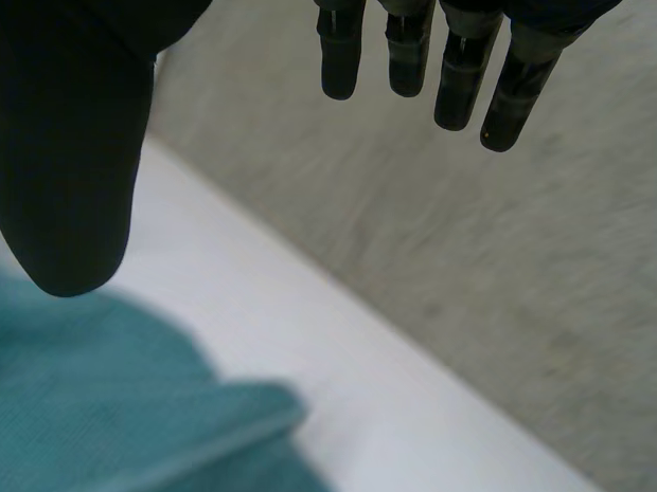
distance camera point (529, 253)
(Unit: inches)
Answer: 25.7
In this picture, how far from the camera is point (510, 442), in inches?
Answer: 24.4
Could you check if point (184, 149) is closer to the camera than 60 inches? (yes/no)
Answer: Yes
